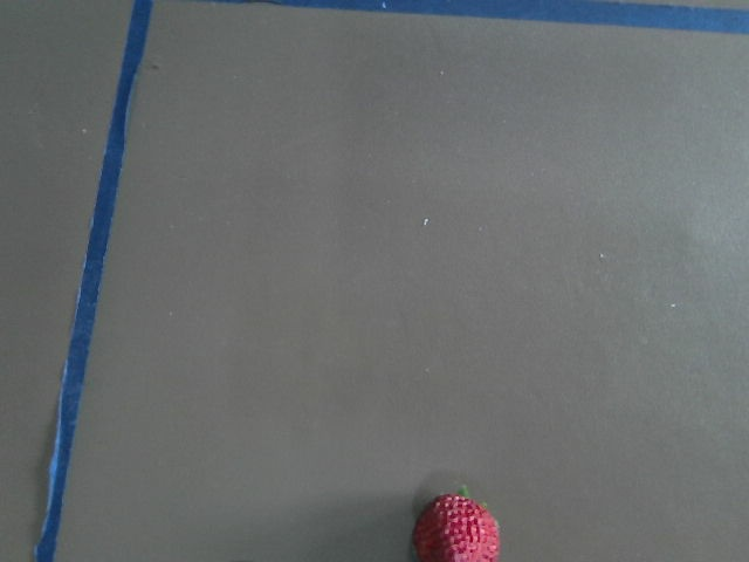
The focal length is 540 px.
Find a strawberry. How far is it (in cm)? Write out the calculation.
Pixel: (457, 529)
Edges: (416, 528), (497, 528)
Apparent span = 497 - 416 = 81 px
True span: about 3.0 cm
Distance = focal length * true span / apparent span = 540 * 3.0 / 81 = 20.0 cm
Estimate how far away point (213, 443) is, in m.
0.229
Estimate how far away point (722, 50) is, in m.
0.215
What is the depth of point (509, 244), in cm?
22.0
